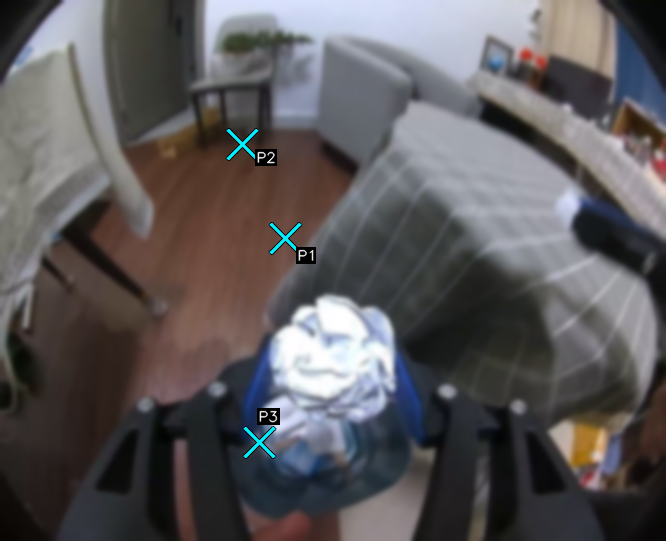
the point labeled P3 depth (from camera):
43.9 cm
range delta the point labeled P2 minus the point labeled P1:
42.9 cm
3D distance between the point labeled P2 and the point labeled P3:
142.4 cm
